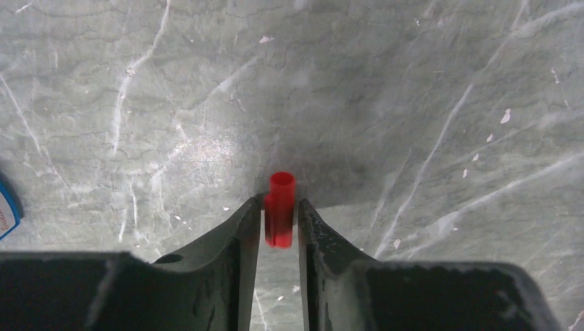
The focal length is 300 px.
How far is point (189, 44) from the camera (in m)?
0.114
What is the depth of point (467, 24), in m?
0.111
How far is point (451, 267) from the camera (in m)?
0.034
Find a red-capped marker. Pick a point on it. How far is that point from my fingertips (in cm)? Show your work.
Where the fingertips would meet: pixel (278, 202), depth ≈ 14.9 cm
Red-capped marker: pixel (278, 201), depth ≈ 13.7 cm
Ahead = object depth − fingertip depth = 13.7 − 14.9 = -1.2 cm
Right of the fingertips ≈ 0.0 cm
Down from the fingertips ≈ -0.2 cm
Distance = √(ahead² + right² + down²) = √((-1.2)² + 0.0² + (-0.2)²) = 1.2 cm
